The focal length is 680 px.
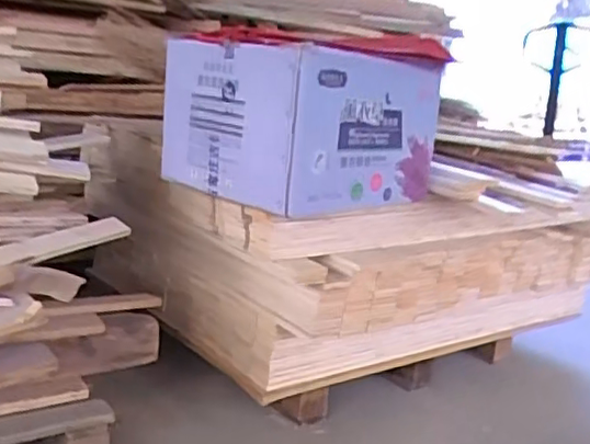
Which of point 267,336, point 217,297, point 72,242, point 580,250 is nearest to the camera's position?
point 72,242

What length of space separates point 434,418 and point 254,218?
2.928 feet

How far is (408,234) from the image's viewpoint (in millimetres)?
1534

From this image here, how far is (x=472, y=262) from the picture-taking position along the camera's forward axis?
1578 millimetres

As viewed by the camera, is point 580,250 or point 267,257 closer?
point 267,257

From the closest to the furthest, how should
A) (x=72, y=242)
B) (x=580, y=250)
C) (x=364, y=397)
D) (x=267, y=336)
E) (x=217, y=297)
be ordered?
1. (x=72, y=242)
2. (x=267, y=336)
3. (x=217, y=297)
4. (x=364, y=397)
5. (x=580, y=250)

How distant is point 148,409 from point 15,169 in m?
0.628

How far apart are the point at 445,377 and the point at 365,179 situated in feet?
2.875

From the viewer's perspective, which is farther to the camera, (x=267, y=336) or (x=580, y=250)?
(x=580, y=250)

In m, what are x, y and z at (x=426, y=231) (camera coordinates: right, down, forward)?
(0.305, 0.023, 1.576)

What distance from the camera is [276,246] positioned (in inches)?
50.82

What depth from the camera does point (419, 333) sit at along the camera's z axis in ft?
5.450

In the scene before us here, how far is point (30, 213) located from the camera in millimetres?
1319

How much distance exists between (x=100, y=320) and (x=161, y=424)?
0.336m

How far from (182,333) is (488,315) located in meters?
0.833

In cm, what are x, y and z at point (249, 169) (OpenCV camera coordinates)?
(-8.2, -9.4, 121.8)

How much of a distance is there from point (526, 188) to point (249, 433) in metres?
0.884

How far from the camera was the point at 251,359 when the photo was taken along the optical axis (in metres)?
1.434

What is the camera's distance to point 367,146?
1.321 meters

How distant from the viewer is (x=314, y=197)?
123.0 centimetres

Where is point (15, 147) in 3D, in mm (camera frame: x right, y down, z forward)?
(-509, -136, 1238)

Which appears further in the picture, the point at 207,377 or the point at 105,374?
the point at 207,377

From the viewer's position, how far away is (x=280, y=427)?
164.2cm
